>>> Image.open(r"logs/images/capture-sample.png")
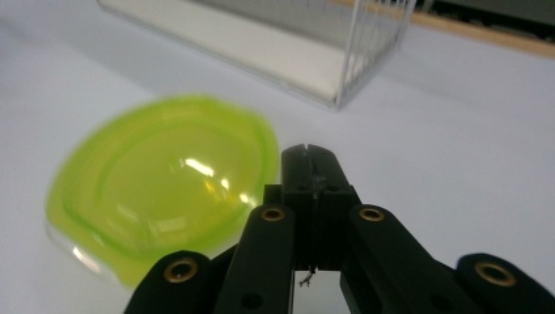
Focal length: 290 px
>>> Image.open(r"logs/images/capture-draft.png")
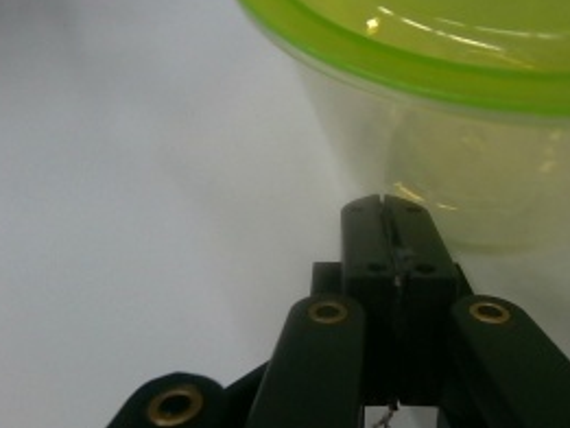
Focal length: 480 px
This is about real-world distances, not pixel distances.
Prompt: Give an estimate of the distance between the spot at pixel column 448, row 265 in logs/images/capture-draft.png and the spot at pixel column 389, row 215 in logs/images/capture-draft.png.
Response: 0.8 in

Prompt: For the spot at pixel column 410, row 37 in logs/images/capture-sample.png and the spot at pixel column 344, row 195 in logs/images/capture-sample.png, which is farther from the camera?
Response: The spot at pixel column 410, row 37 in logs/images/capture-sample.png

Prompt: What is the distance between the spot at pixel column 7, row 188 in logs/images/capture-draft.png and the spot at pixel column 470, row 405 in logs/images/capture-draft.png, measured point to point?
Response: 6.1 in

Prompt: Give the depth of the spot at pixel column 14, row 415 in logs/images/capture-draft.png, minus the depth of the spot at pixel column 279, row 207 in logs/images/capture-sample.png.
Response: 1.8 in

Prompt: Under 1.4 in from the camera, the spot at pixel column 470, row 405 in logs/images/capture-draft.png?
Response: No

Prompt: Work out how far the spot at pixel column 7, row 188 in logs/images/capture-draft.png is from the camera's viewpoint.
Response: 6.4 in

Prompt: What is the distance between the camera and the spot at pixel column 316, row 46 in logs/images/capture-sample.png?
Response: 12.3 in

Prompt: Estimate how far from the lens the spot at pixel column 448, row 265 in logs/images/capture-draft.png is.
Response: 3.0 in

